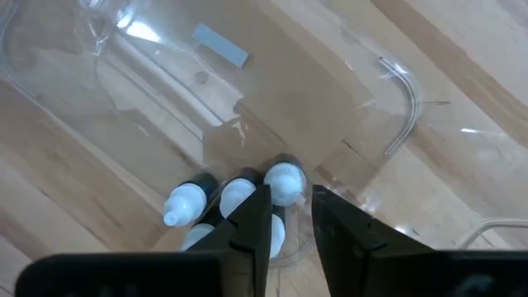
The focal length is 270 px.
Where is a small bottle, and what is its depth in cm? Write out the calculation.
Location: (186, 203)
Edges: (176, 187), (201, 212)
Size in pixels = √((201 − 176)² + (212 − 187)²) = 35 px
True size ≈ 1.8 cm
Distance from the camera = focal length × true size / size in pixels = 270 × 1.8 / 35 = 13.9 cm
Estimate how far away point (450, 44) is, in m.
0.145
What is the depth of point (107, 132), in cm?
16.5
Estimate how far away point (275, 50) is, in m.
0.152
